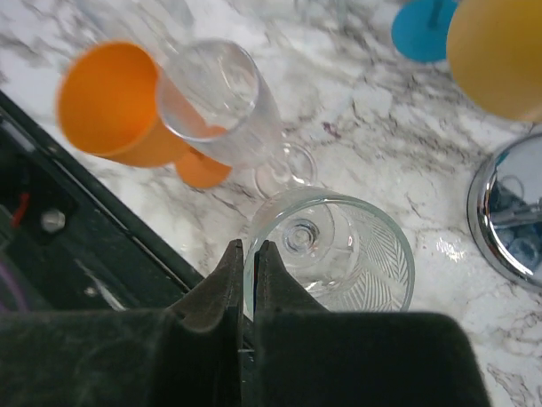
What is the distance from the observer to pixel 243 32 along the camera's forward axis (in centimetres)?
40.5

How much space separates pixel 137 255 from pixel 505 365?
15.14 inches

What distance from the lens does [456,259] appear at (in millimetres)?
327

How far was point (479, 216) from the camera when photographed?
1.033 ft

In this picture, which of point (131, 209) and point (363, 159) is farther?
point (131, 209)

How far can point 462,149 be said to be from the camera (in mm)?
337

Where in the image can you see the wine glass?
(339, 255)

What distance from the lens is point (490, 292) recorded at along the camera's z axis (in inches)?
12.47

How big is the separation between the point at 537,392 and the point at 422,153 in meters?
0.233

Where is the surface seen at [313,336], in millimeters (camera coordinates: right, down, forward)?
(4, 12, 32)

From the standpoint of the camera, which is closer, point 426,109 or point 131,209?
point 426,109

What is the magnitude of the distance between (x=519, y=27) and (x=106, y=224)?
418mm

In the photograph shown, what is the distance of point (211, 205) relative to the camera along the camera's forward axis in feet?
1.269

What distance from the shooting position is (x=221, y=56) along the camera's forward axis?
175 millimetres

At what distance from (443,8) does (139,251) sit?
0.418 metres

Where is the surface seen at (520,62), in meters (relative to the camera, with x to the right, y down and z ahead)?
(0.097, -0.055, 0.134)

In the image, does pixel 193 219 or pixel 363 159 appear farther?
pixel 193 219

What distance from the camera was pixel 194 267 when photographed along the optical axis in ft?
1.260
